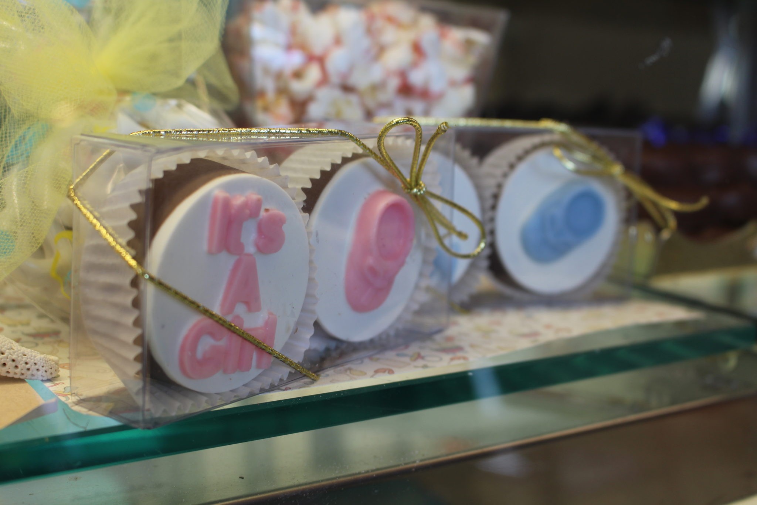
(1) how wide is the white chocolate coating at <216, 272>, more than 8 centimeters?
Solution: no
(2) What's the span of the pink baby shoe decoration at <377, 250> along its longest direction? Answer in a sentence.
Solution: It comes to about 3.2 centimeters.
(3) Could you tell me whether the blue decorative item at <562, 222> would fit into a gap 4 centimeters wide?
Solution: yes
(4) Please work out how wide the white paper cupcake liner at <120, 292> is. Tell me briefly.
Solution: About 5.7 centimeters across.
